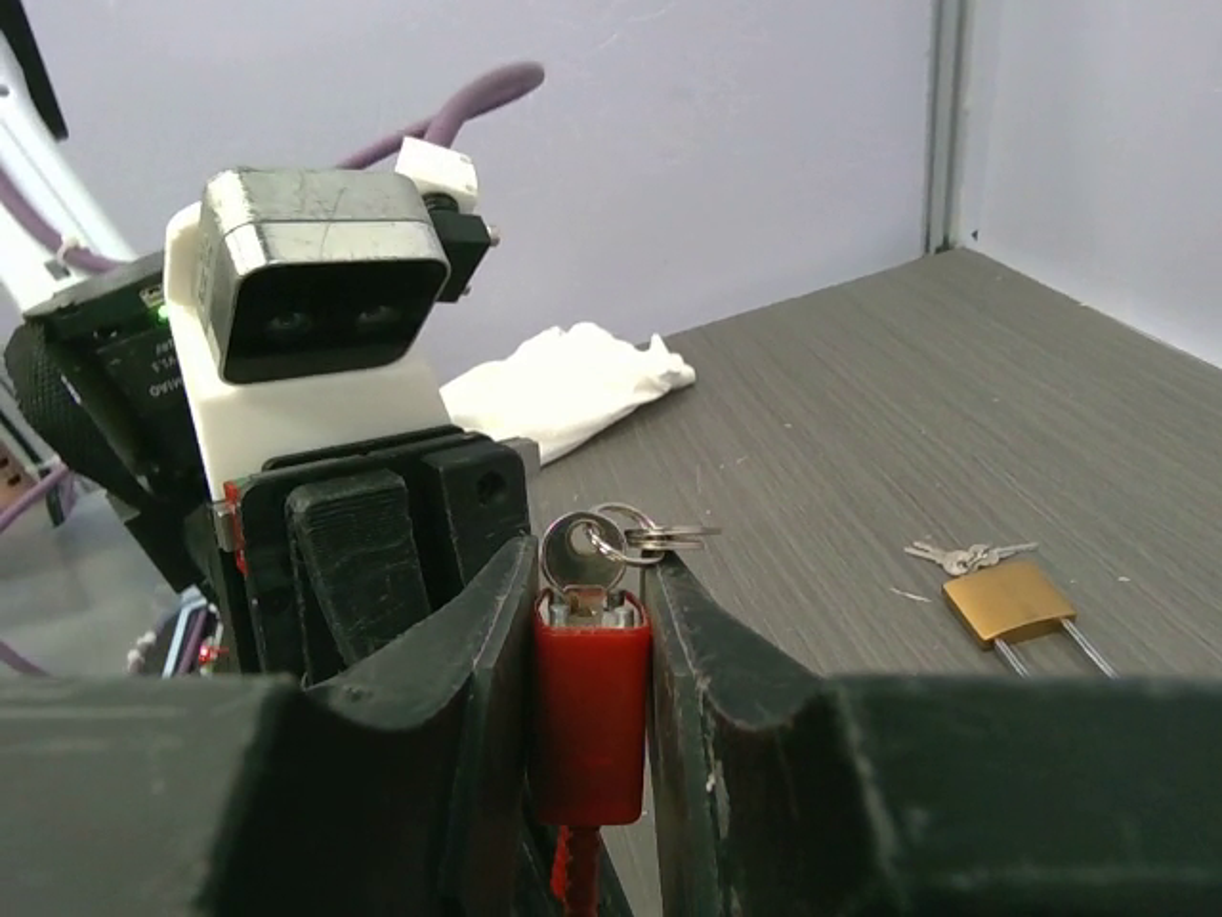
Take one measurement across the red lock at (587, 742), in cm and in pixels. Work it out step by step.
True size: about 3.0 cm
Edge pixels: (584, 826), (593, 626)
Apparent size = sqrt((593 - 584)^2 + (826 - 626)^2) = 200 px
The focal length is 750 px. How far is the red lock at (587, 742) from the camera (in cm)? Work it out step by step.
Distance = focal length * true size / apparent size = 750 * 3.0 / 200 = 11.2 cm
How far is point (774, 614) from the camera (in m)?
0.485
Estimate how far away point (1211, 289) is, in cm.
59.4
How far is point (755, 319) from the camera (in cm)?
80.5
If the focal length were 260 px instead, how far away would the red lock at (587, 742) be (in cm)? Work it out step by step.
Distance = focal length * true size / apparent size = 260 * 3.0 / 200 = 3.9 cm
